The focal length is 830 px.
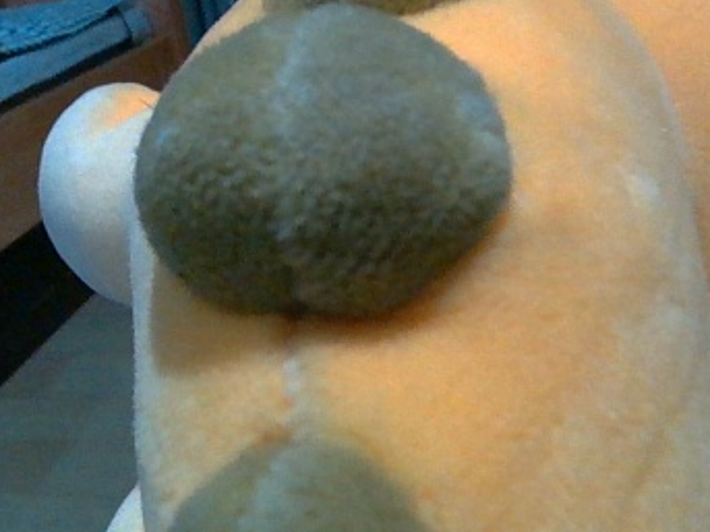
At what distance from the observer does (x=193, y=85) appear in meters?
0.063

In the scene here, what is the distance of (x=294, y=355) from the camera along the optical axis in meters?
0.063

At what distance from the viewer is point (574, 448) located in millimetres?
62

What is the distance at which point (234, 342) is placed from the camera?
0.213 feet

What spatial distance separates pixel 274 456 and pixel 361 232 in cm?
1.7

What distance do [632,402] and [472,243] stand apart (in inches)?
0.72

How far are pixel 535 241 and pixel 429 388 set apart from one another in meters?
0.015

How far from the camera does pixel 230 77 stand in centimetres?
6.0

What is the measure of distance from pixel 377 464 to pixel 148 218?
0.082 feet

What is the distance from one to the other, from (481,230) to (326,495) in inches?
0.90

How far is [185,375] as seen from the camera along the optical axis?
0.067 meters

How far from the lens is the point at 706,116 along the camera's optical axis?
107 mm

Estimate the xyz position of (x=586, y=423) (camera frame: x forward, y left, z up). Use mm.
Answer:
(63, -18, -12)

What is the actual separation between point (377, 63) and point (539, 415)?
0.094ft

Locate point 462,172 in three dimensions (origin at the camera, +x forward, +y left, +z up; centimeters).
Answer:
(6.0, -0.8, 0.7)

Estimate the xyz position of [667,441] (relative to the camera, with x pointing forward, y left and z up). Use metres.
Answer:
(0.067, -0.025, -0.014)

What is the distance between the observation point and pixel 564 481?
2.39 inches

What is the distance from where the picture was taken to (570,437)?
62mm
